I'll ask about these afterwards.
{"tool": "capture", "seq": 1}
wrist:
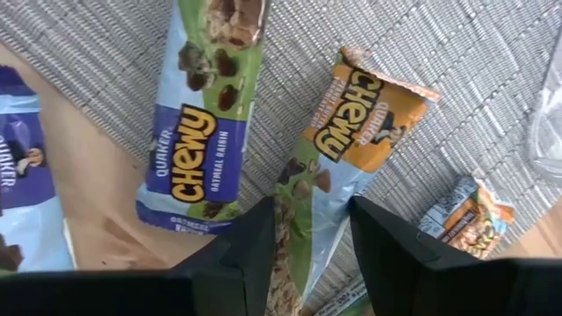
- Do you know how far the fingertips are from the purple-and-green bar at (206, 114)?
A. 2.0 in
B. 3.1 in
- A. 2.0 in
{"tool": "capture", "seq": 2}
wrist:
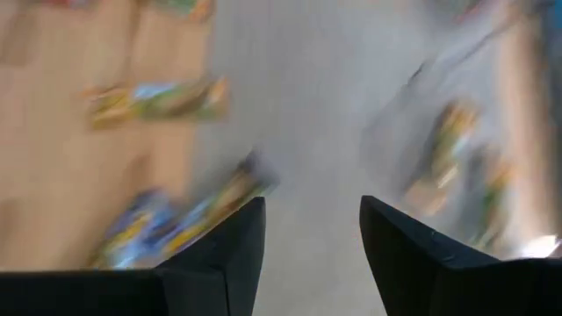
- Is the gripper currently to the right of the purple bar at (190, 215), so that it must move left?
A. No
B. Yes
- B. Yes
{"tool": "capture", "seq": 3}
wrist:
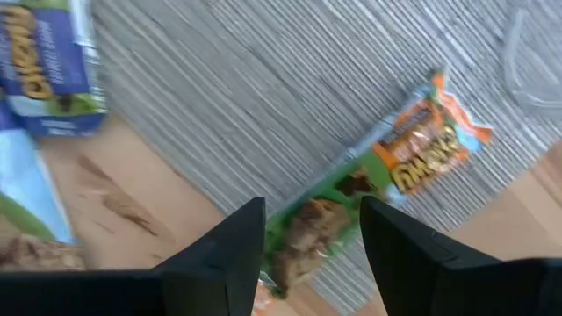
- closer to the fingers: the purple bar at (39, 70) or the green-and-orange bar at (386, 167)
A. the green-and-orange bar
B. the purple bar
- A. the green-and-orange bar
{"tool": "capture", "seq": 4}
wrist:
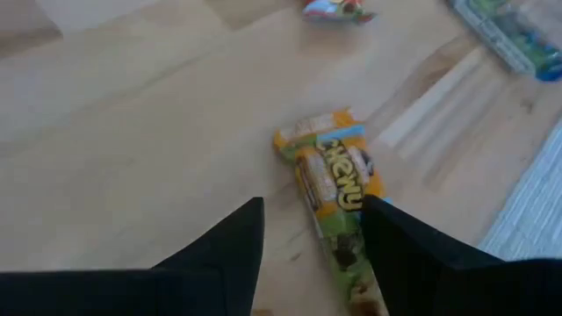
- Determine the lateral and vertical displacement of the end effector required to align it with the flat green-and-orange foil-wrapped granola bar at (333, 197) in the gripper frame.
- 0.3 in right, then 0.1 in up.
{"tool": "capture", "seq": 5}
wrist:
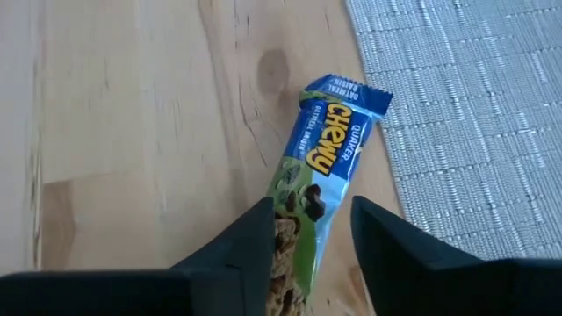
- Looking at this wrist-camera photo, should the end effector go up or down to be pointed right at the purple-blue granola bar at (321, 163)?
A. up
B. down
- A. up
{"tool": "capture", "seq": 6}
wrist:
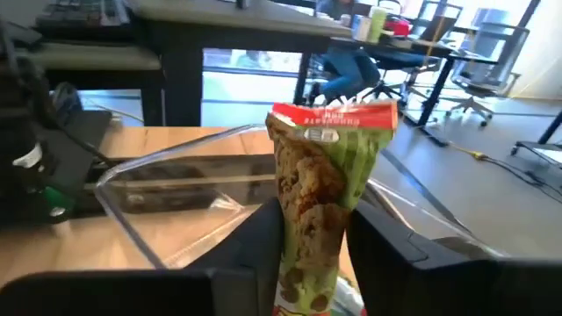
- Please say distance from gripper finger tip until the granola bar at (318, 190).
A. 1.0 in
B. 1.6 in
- A. 1.0 in
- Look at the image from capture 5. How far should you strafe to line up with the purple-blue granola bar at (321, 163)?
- 0.1 in right.
